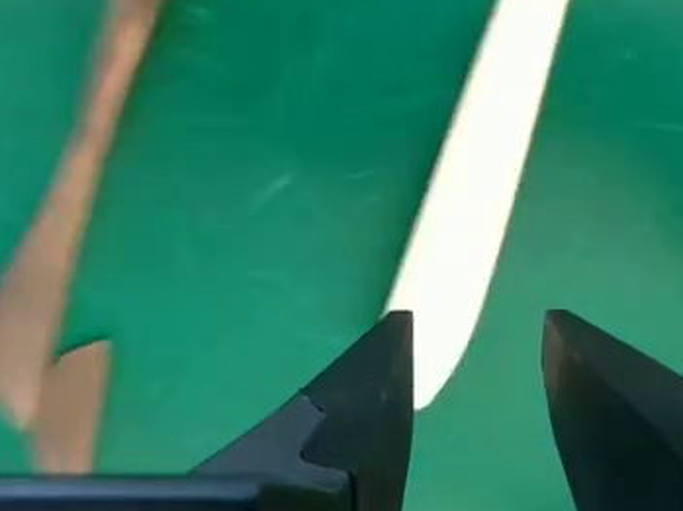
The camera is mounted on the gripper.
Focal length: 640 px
To grab the cream knife handle @ (x=484, y=181) from the side while staying clear of the gold fork @ (x=65, y=259), approach from its left or right side, camera's view?
right

Would the cream knife handle @ (x=484, y=181) sit on the left once the photo is rotated through 180 degrees?
yes

Measuring distance in pixels from the image's bottom edge, which of the cream knife handle @ (x=484, y=181) or the gold fork @ (x=65, y=259) is closer?
the gold fork

